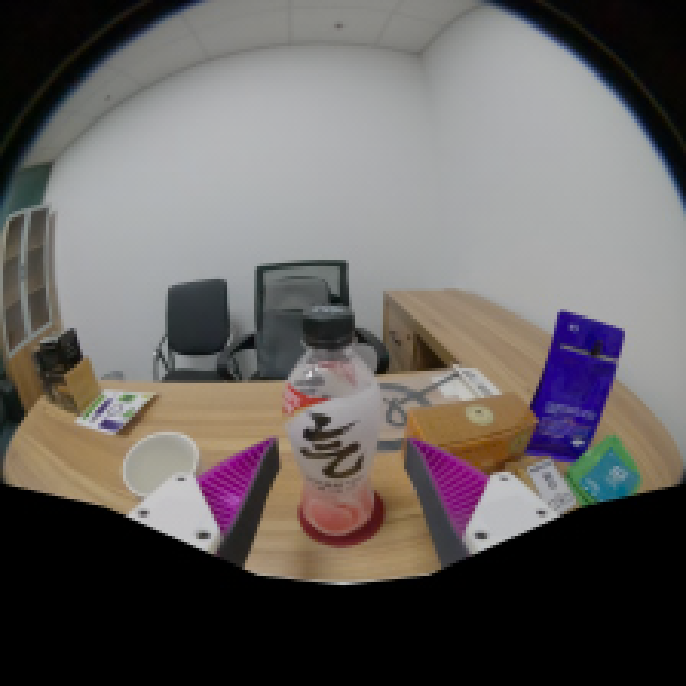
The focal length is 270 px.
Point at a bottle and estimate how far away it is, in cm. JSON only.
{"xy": [332, 399], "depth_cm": 14.7}
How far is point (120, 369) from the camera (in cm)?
151.5
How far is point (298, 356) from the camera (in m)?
1.018
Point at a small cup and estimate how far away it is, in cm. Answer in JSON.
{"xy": [148, 463], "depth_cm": 20.0}
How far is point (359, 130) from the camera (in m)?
1.193
